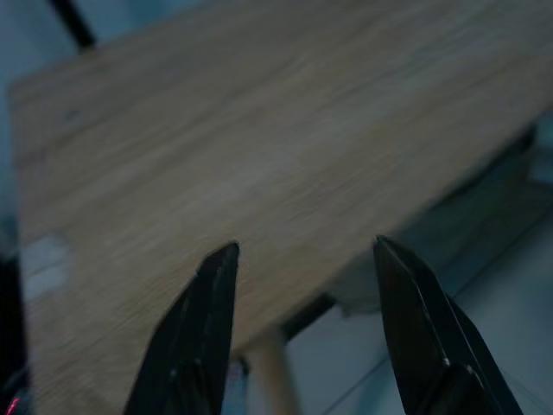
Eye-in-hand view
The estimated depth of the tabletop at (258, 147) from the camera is 25 cm.
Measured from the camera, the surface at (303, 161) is 23 cm away.
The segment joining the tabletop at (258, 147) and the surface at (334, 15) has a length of 24 cm.
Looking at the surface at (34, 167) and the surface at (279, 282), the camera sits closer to the surface at (279, 282).
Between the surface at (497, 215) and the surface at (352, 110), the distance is 73 cm.
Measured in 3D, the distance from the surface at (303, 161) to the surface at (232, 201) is 5 cm.
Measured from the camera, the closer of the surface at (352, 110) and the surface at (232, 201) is the surface at (232, 201).
